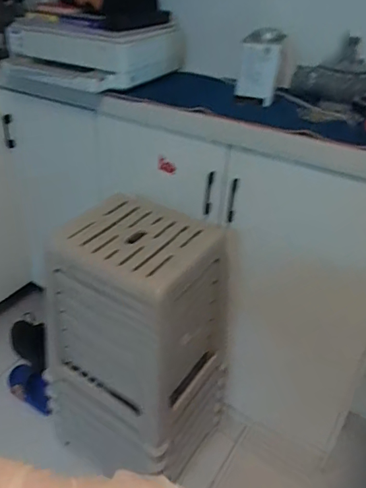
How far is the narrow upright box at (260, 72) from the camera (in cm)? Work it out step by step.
Edge pixels: (266, 27), (251, 99)
Physical span: about 15.8 cm
Apparent span = sqrt((266 - 251)^2 + (99 - 27)^2) = 74 px
Focal length: about 440 px
Distance from the camera = focal length * physical span / apparent span = 440 * 15.8 / 74 = 93.9 cm
